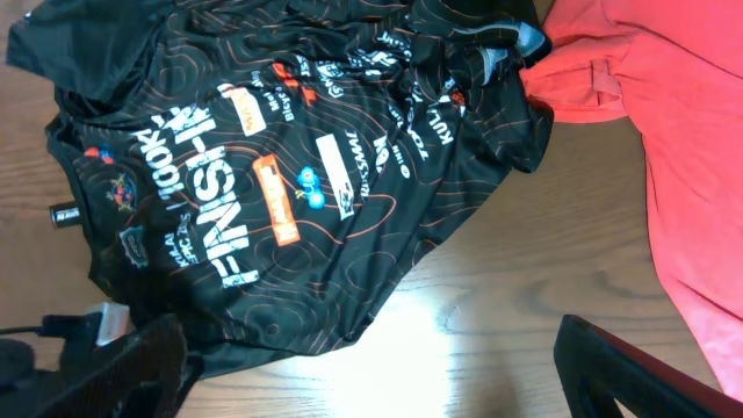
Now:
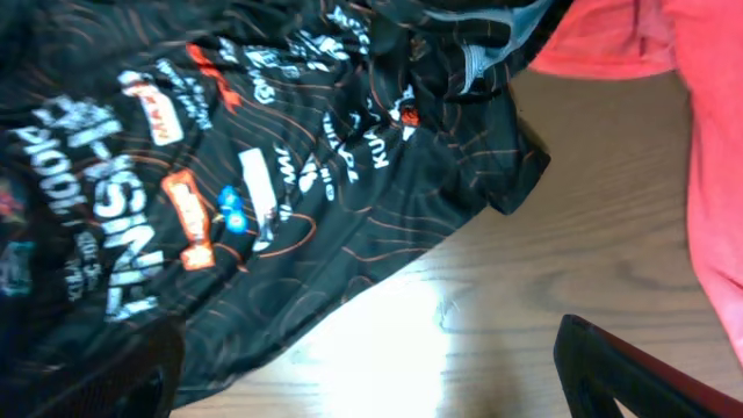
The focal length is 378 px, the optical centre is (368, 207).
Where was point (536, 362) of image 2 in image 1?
[531, 363]
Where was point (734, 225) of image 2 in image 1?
[689, 242]
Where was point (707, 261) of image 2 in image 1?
[670, 273]
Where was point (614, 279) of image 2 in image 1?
[593, 287]
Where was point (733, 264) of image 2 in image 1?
[692, 275]
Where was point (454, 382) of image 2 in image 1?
[458, 380]
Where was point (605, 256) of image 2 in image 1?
[583, 267]
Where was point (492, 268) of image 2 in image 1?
[488, 276]
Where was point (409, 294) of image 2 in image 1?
[418, 298]
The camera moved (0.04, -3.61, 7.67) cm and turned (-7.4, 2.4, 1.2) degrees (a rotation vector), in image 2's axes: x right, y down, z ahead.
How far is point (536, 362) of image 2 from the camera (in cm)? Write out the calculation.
Match in image 1: (531, 363)
Lens distortion: small
With the camera's turn undone = (531, 363) rotated by (7.4, -2.4, -1.2) degrees = (509, 303)
Parallax in y = 303 − 362 = -59 px
Pixels from centre = 303 − 207 = 96 px
Depth = (focal length × move down − pixels from centre × move ahead) ÷ parallax = (378 × (-3.61) − 96 × 7.67) ÷ (-59) = (-1364.58 − 736.32) ÷ (-59) = -2100.9 ÷ (-59) = 35.6 cm
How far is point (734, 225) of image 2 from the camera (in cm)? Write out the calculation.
Match in image 1: (689, 242)
Lens distortion: small
With the camera's turn undone = (689, 242) rotated by (7.4, -2.4, -1.2) degrees = (662, 186)
Parallax in x = 662 − 734 = -72 px
Pixels from centre = 662 − 368 = 294 px
Depth = (focal length × move right − pixels from centre × move ahead) ÷ parallax = (378 × 0.04 − 294 × 7.67) ÷ (-72) = (15.12 − 2254.98) ÷ (-72) = -2239.86 ÷ (-72) = 31.1 cm
